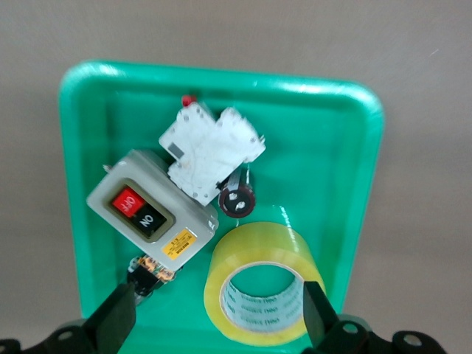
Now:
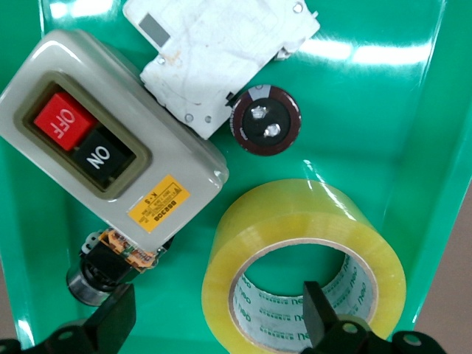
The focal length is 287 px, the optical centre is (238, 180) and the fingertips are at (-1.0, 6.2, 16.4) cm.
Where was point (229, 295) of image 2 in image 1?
[220, 296]
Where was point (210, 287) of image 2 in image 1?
[209, 292]
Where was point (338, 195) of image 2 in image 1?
[286, 234]
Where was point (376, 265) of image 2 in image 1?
[307, 278]
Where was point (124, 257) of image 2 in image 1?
[154, 274]
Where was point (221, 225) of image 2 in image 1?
[215, 252]
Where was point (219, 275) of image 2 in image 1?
[214, 284]
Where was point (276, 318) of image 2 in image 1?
[252, 311]
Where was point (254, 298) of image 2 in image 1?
[238, 298]
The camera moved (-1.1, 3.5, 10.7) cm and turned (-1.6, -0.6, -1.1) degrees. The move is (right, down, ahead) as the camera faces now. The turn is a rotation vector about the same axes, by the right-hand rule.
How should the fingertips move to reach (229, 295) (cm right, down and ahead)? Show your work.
In image 1: (220, 296)
Lens distortion: small, but there's too little parallax to triangulate reliably
Depth by eye ≈ 15.6 cm
Right of the camera = (x - centre x) · depth / focal length = (229 - 238) · 15.6 / 287 = -0.5 cm
Down from the camera = (y - centre y) · depth / focal length = (295 - 180) · 15.6 / 287 = 6.3 cm
Offset = (right, down, depth) - fingertips = (-0.5, 6.3, 15.6) - (-1.0, 6.2, 16.4) = (0.5, 0.1, -0.8) cm
Between the fingers? yes
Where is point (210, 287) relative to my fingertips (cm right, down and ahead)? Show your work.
In image 1: (209, 292)
Lens distortion: small
Corrected for the turn = (209, 292) rotated by (1.6, 0.6, 1.1) degrees = (210, 282)
Shift in y = 282 - 287 = -5 px, too small to triangulate
Depth by eye ≈ 15.4 cm
Right of the camera = (x - centre x) · depth / focal length = (210 - 238) · 15.4 / 287 = -1.5 cm
Down from the camera = (y - centre y) · depth / focal length = (287 - 180) · 15.4 / 287 = 5.7 cm
Offset = (right, down, depth) - fingertips = (-1.5, 5.7, 15.4) - (-1.0, 6.2, 16.4) = (-0.5, -0.5, -1.0) cm
Between the fingers? yes
